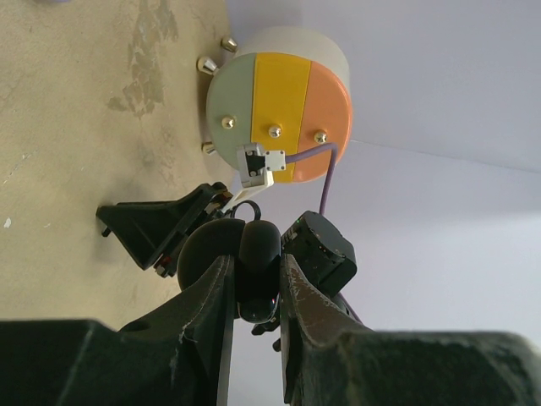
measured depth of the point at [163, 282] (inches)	21.5
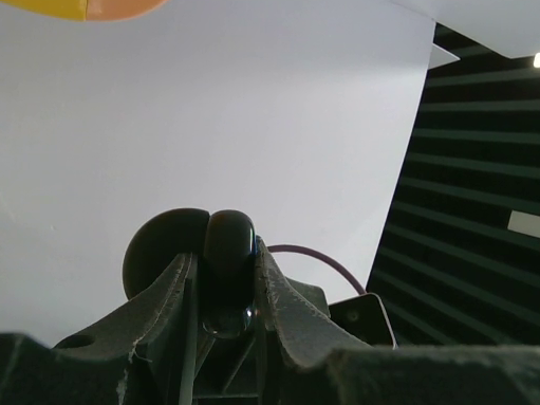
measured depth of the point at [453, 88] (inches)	91.7
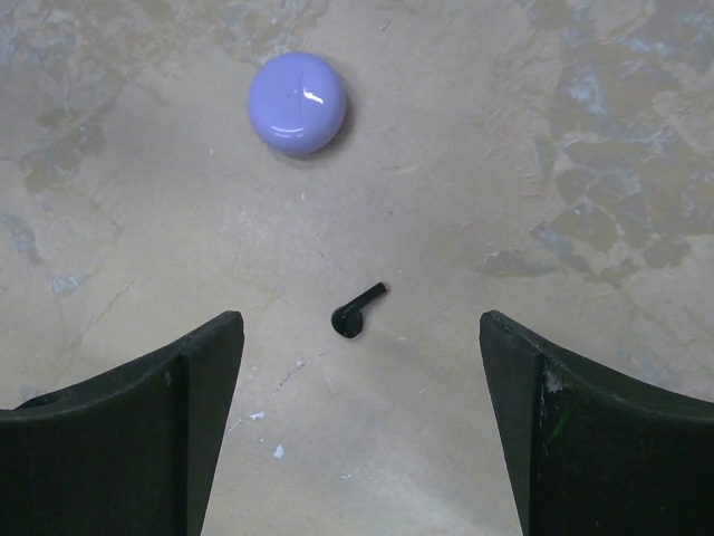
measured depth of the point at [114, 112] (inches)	9.7
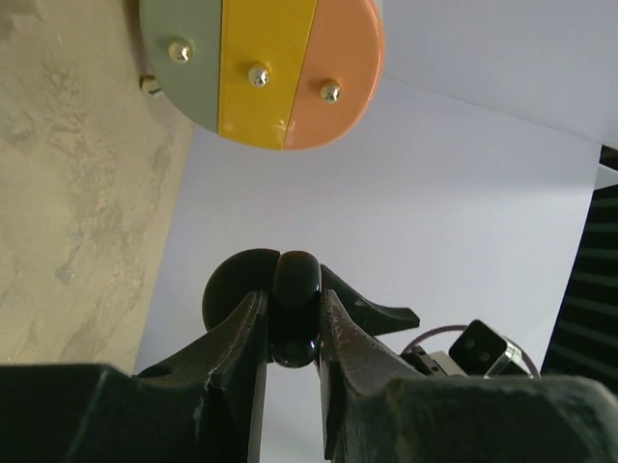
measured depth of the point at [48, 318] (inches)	14.0
